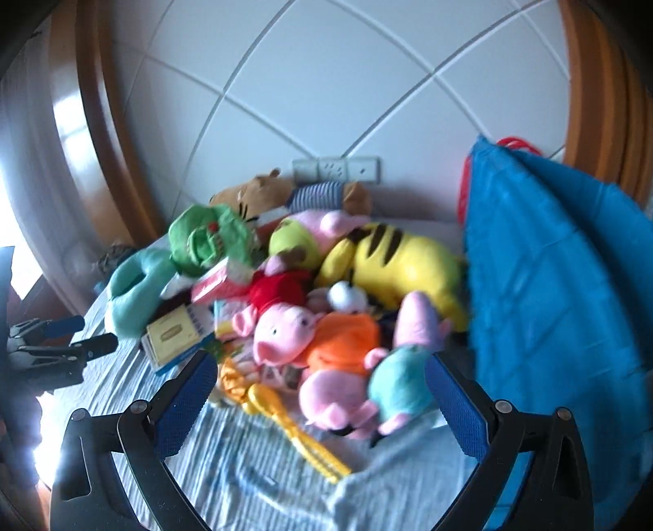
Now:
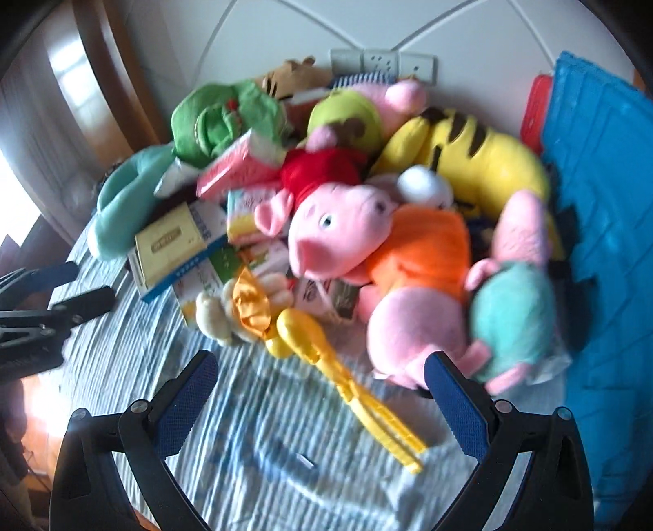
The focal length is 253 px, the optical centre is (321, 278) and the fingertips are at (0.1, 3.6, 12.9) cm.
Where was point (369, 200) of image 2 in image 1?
[298, 318]
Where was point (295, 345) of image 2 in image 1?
[260, 406]
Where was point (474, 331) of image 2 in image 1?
[369, 394]
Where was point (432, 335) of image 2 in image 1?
[336, 398]
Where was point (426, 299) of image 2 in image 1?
[334, 376]
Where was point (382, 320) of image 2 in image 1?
[307, 390]
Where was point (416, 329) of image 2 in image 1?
[325, 395]
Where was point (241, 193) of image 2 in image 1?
[224, 303]
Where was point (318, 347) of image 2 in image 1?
[274, 406]
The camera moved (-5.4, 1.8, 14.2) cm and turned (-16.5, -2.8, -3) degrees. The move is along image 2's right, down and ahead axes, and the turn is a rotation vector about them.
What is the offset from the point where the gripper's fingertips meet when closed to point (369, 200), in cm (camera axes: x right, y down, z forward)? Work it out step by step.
In image 1: (298, 318)
Lens distortion: small
Corrected for the turn = (298, 318) rotated by (16.5, 2.8, 3) degrees = (310, 244)
Parallax in x = 310 - 369 = -59 px
Pixels from centre = 310 - 321 = -11 px
Depth = (focal length * move right - pixels from centre * move ahead) / parallax = (253 * (-5.4) - (-11) * 14.2) / (-59) = (-1366.2 - (-156.2)) / (-59) = -1210 / (-59) = 20.5 cm
Right of the camera ~ 4.1 cm
Down from the camera ~ -6.7 cm
Offset = (right, down, depth) - fingertips = (4.1, -6.7, 20.5) - (0.1, 3.6, 12.9) = (4.0, -10.3, 7.6) cm
If I closed now, would that point be between the fingertips? no
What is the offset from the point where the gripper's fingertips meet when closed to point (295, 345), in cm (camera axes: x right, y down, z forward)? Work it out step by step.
In image 1: (260, 406)
Lens distortion: too large to triangulate
Depth by eye ~ 21.7 cm
Right of the camera ~ -2.3 cm
Down from the camera ~ 5.9 cm
Offset = (right, down, depth) - fingertips = (-2.3, 5.9, 21.7) - (0.1, 3.6, 12.9) = (-2.4, 2.3, 8.8) cm
If I closed now, would that point be between the fingertips? no
